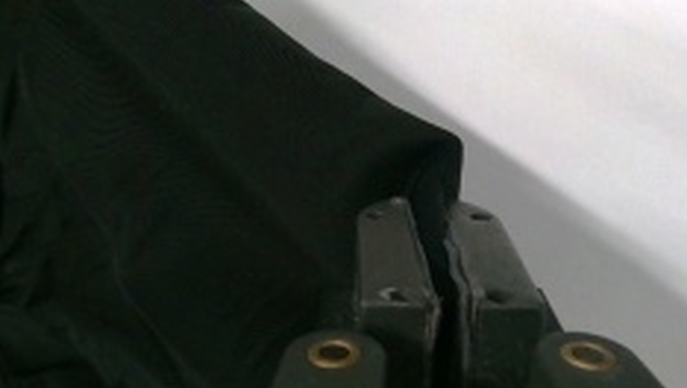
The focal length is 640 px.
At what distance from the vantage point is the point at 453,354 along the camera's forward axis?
8.1cm

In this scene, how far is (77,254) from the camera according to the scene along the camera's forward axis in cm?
20.8

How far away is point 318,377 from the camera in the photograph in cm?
6.7

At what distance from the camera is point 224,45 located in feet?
0.56

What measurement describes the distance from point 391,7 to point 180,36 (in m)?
0.08

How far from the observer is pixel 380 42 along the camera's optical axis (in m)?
0.22

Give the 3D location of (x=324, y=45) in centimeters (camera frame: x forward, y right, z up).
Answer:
(22.5, -0.6, 5.2)

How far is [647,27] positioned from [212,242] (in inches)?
5.49

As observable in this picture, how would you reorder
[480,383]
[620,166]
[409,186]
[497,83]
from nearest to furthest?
[480,383]
[409,186]
[620,166]
[497,83]

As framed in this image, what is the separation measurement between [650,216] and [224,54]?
4.56 inches

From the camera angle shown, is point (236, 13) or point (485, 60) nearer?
point (236, 13)

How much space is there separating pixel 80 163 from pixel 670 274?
0.17 meters

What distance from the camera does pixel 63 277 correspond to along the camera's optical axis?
0.21 m

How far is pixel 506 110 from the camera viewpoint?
185 mm

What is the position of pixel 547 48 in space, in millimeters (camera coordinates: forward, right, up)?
(191, 62, 44)

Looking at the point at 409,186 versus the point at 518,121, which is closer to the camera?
the point at 409,186

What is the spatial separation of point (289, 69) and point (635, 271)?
0.320ft

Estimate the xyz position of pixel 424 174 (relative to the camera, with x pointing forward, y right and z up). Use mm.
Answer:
(139, 18, 4)

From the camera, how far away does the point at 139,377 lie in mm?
181

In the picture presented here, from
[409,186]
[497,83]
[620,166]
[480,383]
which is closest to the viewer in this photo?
[480,383]

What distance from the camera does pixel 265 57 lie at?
0.545 feet
